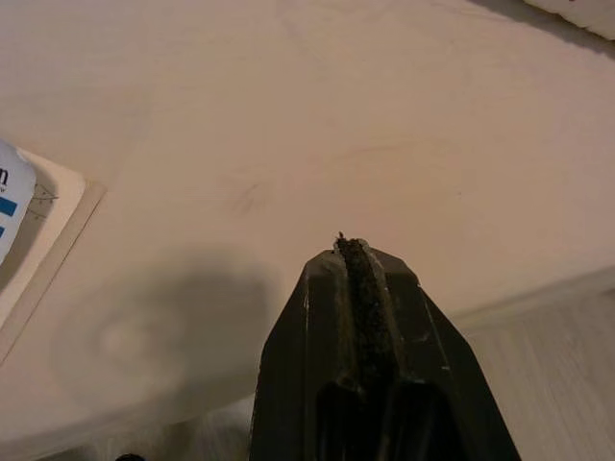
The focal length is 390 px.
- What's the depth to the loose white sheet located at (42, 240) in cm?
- 23.7 centimeters
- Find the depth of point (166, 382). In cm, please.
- 23.7 centimeters
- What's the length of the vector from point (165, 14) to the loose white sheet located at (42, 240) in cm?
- 19.4 centimeters
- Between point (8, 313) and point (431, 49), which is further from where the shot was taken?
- Point (431, 49)
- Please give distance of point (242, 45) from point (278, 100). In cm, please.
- 5.5 centimeters
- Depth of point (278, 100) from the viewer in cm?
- 29.0 centimeters
